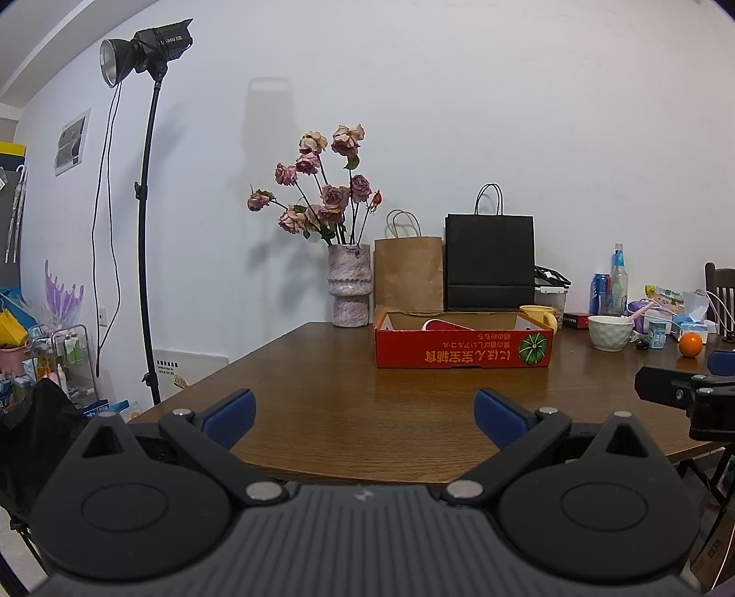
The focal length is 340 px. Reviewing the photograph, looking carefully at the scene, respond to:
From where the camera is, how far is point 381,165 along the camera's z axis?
1019 millimetres

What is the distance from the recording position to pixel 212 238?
1.159 metres

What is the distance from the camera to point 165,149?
115.6cm

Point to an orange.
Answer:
(690, 345)

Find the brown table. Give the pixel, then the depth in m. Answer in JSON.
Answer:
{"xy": [368, 404], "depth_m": 0.447}

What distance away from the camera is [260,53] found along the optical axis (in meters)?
1.033

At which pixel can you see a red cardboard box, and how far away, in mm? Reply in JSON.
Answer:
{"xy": [464, 352], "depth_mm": 575}

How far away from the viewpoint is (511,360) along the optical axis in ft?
1.858

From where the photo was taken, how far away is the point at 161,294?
4.050 feet

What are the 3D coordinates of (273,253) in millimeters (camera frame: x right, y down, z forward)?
(-312, -177, 1123)

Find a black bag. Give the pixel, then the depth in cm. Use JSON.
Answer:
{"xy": [489, 262], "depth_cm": 89.5}

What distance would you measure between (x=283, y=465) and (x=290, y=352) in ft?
1.379

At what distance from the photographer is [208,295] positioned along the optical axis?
119.2cm

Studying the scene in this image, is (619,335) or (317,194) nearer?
(619,335)

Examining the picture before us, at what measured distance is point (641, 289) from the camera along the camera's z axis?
0.904 metres

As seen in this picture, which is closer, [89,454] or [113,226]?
[89,454]

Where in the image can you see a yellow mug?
(542, 317)

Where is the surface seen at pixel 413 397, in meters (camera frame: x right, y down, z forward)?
(0.067, 0.128, 0.467)

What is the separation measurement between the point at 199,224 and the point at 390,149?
745mm

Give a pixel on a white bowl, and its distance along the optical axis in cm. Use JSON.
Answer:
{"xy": [610, 333], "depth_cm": 60.7}

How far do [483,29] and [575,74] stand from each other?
1.202ft

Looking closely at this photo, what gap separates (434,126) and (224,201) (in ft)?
2.536

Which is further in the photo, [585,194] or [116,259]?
[116,259]
